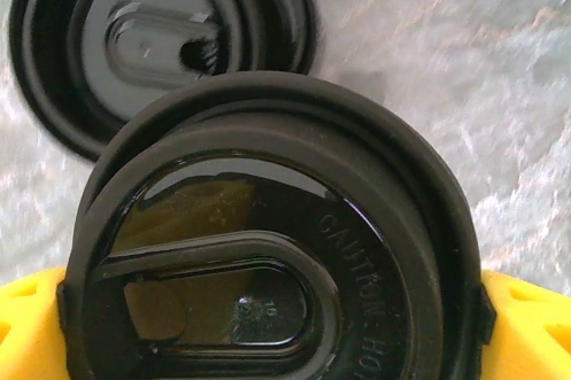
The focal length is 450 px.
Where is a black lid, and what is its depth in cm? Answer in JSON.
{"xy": [274, 250], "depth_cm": 8.1}
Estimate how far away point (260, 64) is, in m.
0.19
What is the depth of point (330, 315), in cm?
8.0
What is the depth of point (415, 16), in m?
0.19
